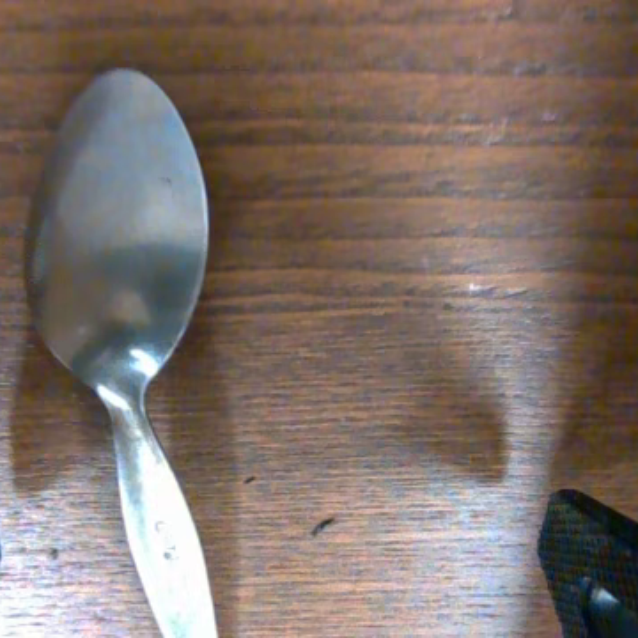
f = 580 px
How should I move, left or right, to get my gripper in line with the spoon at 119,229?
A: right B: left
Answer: B
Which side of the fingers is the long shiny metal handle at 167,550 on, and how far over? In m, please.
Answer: 0.017 m to the left.
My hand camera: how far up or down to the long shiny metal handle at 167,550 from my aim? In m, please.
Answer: 0.005 m down.
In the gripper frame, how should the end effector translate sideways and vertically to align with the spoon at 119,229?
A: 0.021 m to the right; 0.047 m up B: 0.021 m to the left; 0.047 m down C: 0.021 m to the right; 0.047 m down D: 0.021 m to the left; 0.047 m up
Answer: D
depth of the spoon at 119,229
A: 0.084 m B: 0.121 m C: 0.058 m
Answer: A
